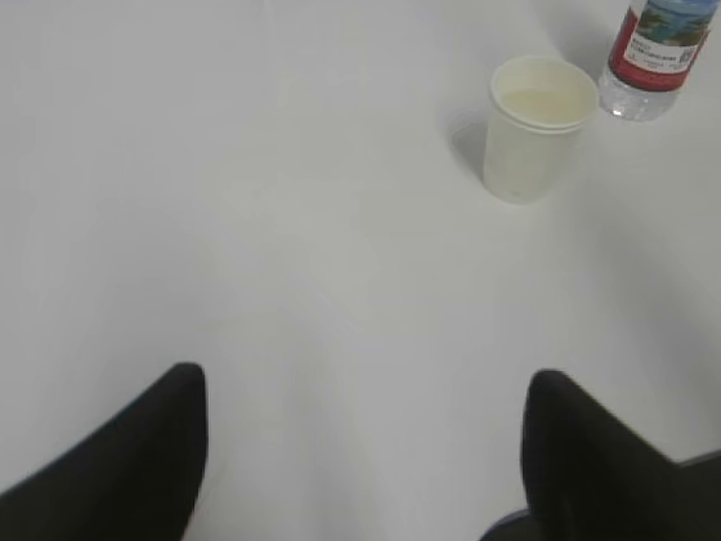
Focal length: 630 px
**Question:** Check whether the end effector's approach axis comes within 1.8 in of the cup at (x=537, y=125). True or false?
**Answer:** False

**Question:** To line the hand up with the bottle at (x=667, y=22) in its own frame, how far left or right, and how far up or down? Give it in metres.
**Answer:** The gripper should go 0.214 m to the right and 0.047 m up.

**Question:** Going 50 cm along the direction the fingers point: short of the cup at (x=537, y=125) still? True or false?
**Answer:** False

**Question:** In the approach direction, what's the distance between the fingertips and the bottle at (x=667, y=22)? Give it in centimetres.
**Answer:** Close to 37.6 cm.

